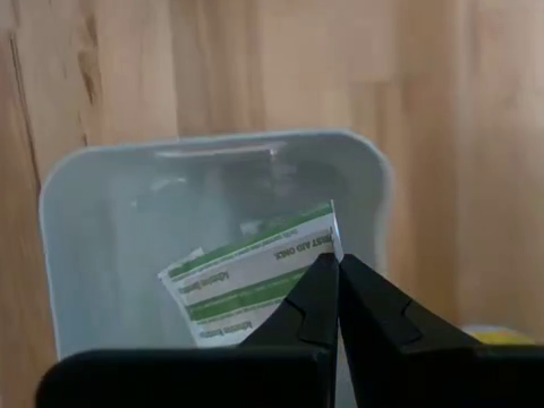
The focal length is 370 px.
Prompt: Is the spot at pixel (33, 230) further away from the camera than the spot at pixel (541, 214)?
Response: yes

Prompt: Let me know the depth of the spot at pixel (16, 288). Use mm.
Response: 253 mm

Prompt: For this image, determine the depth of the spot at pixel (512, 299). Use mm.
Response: 216 mm

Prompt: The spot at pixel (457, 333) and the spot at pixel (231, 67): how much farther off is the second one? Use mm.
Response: 162 mm

